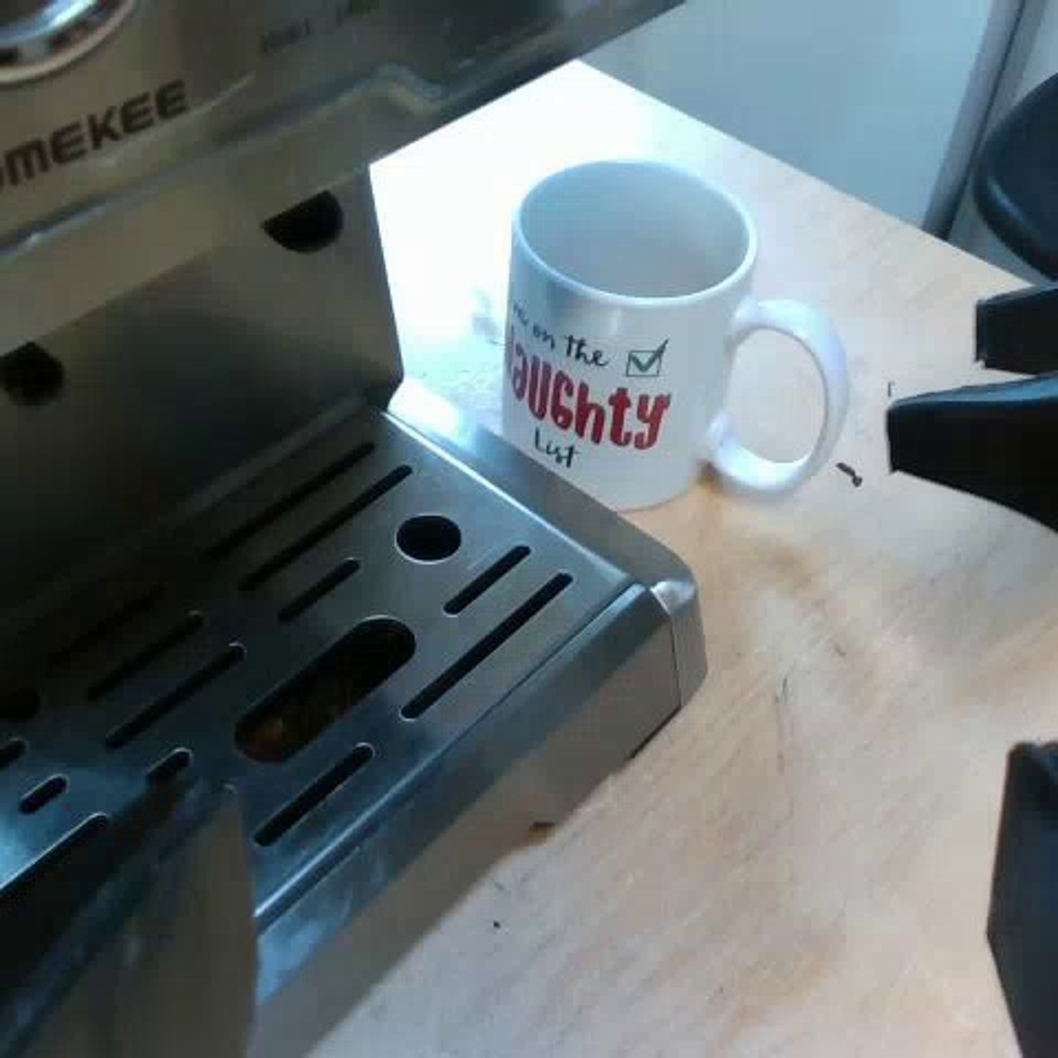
Is the mug more than 9 cm wide, edge to edge? Yes
Please report the distance between the lens and the steel espresso machine. Give it in centimeters. Measured from the camera, the steel espresso machine is 17.0 cm away.
what is distance of the mug to the camera
Give it in centimeters. The distance from the camera to the mug comes out to 41.2 cm.
